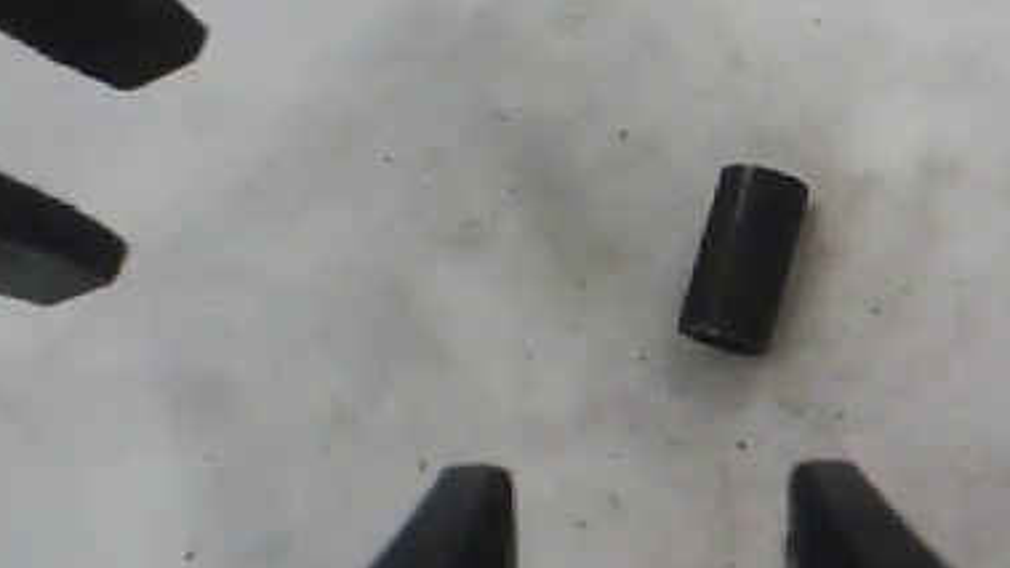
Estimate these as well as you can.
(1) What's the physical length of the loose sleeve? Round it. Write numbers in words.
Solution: Four centimetres
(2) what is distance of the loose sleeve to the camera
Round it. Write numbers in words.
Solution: Twenty-four centimetres
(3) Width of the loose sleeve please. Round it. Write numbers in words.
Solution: Two centimetres
